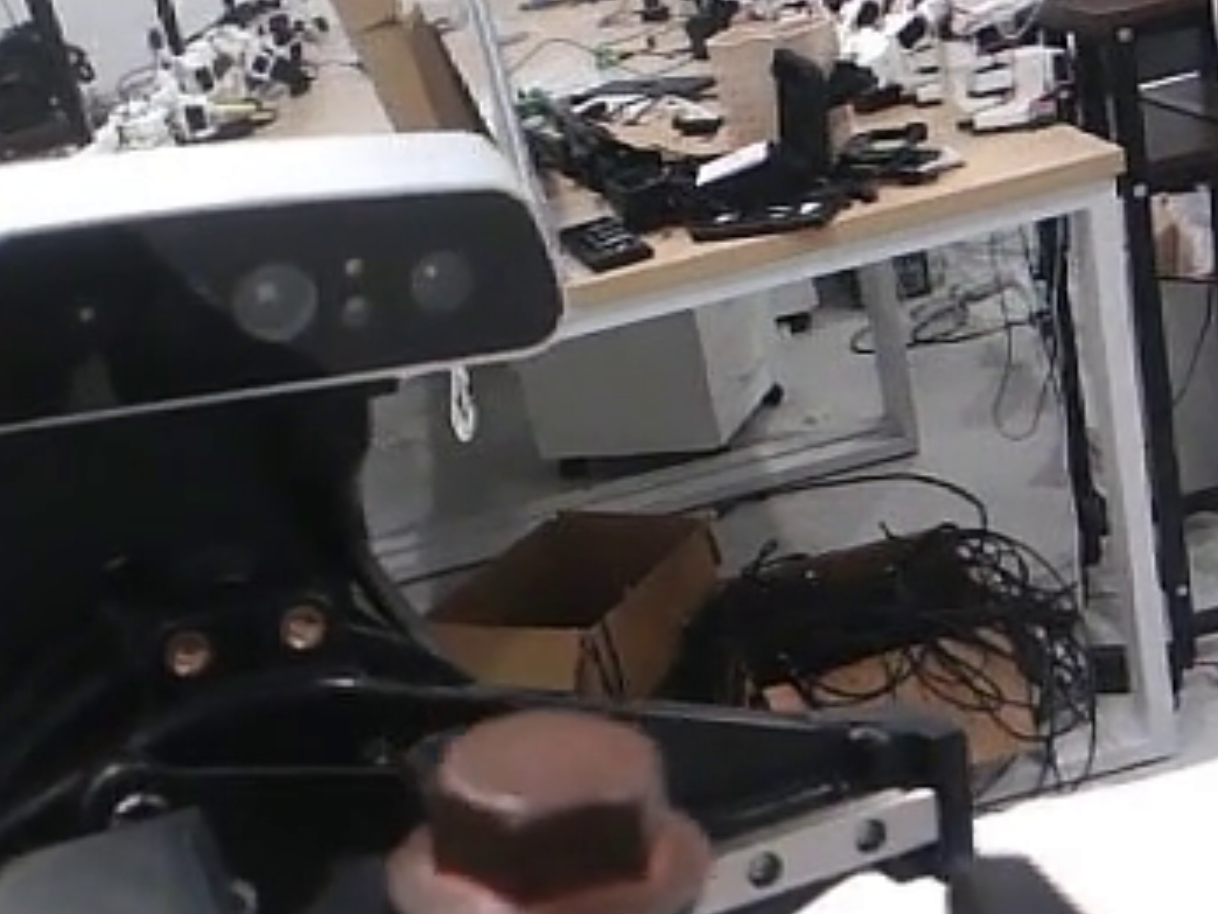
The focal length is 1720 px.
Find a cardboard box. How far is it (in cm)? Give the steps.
Pixel: (638, 576)
Endpoints: (443, 600), (698, 609)
Span in the image = √((698 − 443)² + (609 − 600)²) = 255 px
Real span ≈ 33.3 cm
Distance from the camera = focal length × real span ÷ span in the image = 1720 × 33.3 ÷ 255 = 224.6 cm
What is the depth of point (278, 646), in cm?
21.4
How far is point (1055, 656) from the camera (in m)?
2.08
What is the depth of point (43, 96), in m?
2.79
